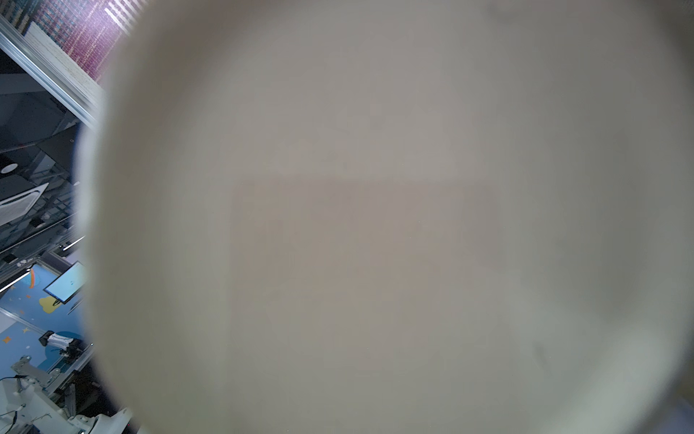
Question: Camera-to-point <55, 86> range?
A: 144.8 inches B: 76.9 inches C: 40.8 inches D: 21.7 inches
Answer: D

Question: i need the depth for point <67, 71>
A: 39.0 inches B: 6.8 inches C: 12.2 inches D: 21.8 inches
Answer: D

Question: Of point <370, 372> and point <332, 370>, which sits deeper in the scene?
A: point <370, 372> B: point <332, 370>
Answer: B

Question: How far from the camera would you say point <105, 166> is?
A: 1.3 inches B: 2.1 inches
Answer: B

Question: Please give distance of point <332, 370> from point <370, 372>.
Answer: 1.1 inches

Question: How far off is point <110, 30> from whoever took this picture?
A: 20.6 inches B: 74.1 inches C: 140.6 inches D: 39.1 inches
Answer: A

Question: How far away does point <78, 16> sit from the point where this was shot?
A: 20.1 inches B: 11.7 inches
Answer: A

